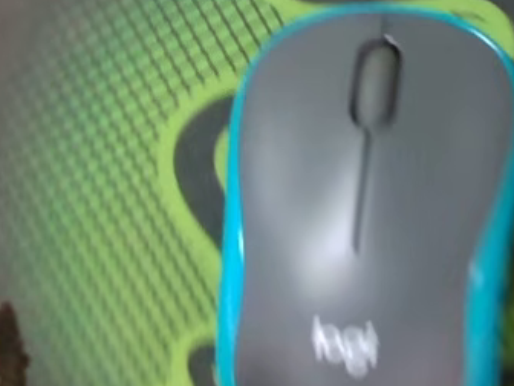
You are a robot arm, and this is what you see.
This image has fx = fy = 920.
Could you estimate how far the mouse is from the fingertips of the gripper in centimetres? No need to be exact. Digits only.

5

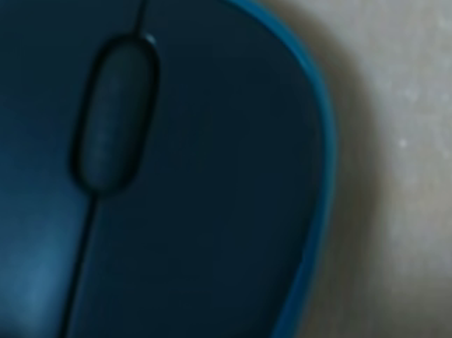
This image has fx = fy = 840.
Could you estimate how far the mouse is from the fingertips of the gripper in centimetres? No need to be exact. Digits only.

2

